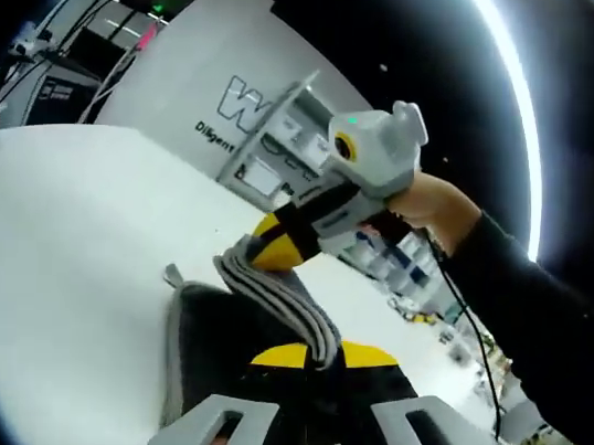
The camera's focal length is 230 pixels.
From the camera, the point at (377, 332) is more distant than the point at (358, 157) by 349 mm.
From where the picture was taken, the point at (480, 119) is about 1849 mm away.
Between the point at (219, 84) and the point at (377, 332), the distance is 2598 mm.
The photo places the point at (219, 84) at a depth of 2113 mm.
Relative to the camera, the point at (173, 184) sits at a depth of 548 mm.
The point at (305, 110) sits 2488 mm from the camera.
